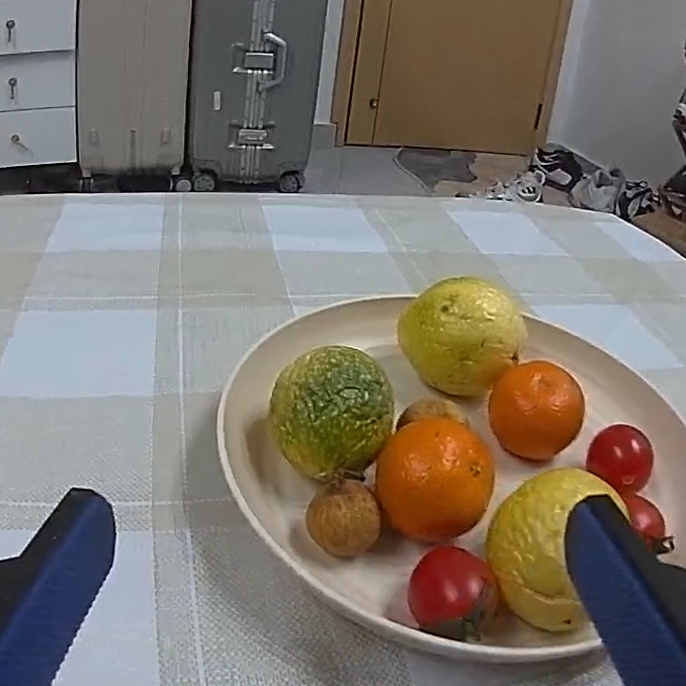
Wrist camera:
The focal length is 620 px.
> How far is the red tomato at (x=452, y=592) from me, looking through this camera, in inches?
6.3 in
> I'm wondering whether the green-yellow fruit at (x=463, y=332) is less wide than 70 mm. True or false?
True
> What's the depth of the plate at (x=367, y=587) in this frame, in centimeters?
18.8 cm
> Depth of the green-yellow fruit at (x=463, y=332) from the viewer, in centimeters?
25.4 cm
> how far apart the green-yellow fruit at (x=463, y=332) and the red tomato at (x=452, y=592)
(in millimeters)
120 mm
